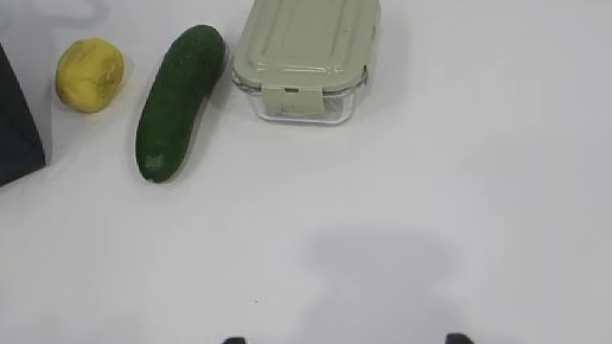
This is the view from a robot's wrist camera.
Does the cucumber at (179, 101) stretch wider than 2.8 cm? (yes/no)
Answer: yes
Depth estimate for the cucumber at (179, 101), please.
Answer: About 45.4 cm.
